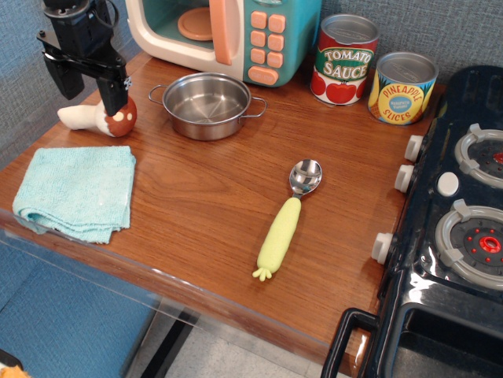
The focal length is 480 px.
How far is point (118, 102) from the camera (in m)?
0.49
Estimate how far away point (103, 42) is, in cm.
45.8
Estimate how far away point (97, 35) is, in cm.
44.7
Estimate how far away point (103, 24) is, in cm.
44.8
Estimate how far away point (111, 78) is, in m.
0.45
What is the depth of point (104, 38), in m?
0.46
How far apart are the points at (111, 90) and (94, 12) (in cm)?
7.1
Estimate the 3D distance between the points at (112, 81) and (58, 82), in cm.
7.5
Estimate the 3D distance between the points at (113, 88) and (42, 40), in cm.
8.4
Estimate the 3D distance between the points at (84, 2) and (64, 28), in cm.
2.9
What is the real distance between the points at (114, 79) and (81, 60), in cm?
3.4
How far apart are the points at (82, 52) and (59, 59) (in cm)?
4.8
